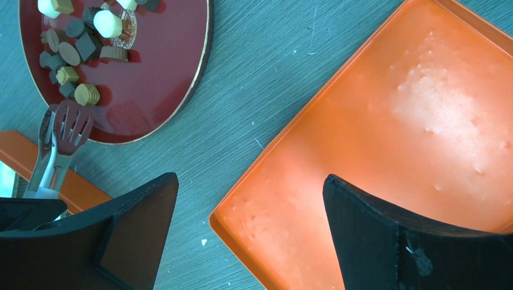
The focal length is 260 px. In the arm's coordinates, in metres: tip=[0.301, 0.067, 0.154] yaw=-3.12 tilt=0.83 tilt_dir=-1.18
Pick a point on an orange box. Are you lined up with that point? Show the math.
Orange box: pixel (403, 127)
Spot straight below the gripper: (298, 151)
Offset right in the picture ≈ 0.099 m
Offset up in the picture ≈ 0.027 m
Picture right, in the arm's axes = (cos(yaw), sin(yaw)) = (cos(-3.12), sin(-3.12)) = (-1.000, -0.022)
Picture up, in the arm's axes = (-sin(yaw), cos(yaw)) = (0.022, -1.000)
Move = offset right × picture right + offset up × picture up = 0.099 × (-1.000, -0.022) + 0.027 × (0.022, -1.000) = (-0.098, -0.029) m
Target = tip + move = (0.301, 0.067) + (-0.098, -0.029) = (0.203, 0.038) m
Distance to move = √((-0.098)² + (-0.029)²) = 0.102 m
Lined up (within 0.02 m)? 0.102 ≥ 0.02, so no
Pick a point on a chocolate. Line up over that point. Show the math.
Chocolate: pixel (114, 54)
Spot straight below the gripper: (298, 151)
Offset right in the picture ≈ -0.219 m
Offset up in the picture ≈ 0.113 m
Picture right, in the arm's axes = (cos(yaw), sin(yaw)) = (cos(-3.12), sin(-3.12)) = (-1.000, -0.022)
Picture up, in the arm's axes = (-sin(yaw), cos(yaw)) = (0.022, -1.000)
Move = offset right × picture right + offset up × picture up = -0.219 × (-1.000, -0.022) + 0.113 × (0.022, -1.000) = (0.221, -0.108) m
Target = tip + move = (0.301, 0.067) + (0.221, -0.108) = (0.522, -0.041) m
Distance to move = √(0.221² + (-0.108)²) = 0.246 m
Already lined up (within 0.02 m)? 0.246 ≥ 0.02, so no
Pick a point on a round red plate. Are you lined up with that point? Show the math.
Round red plate: pixel (146, 87)
Spot straight below the gripper: (298, 151)
Offset right in the picture ≈ -0.194 m
Offset up in the picture ≈ 0.074 m
Picture right, in the arm's axes = (cos(yaw), sin(yaw)) = (cos(-3.12), sin(-3.12)) = (-1.000, -0.022)
Picture up, in the arm's axes = (-sin(yaw), cos(yaw)) = (0.022, -1.000)
Move = offset right × picture right + offset up × picture up = -0.194 × (-1.000, -0.022) + 0.074 × (0.022, -1.000) = (0.196, -0.070) m
Target = tip + move = (0.301, 0.067) + (0.196, -0.070) = (0.497, -0.003) m
Distance to move = √(0.196² + (-0.070)²) = 0.208 m
Lined up (within 0.02 m)? 0.208 ≥ 0.02, so no
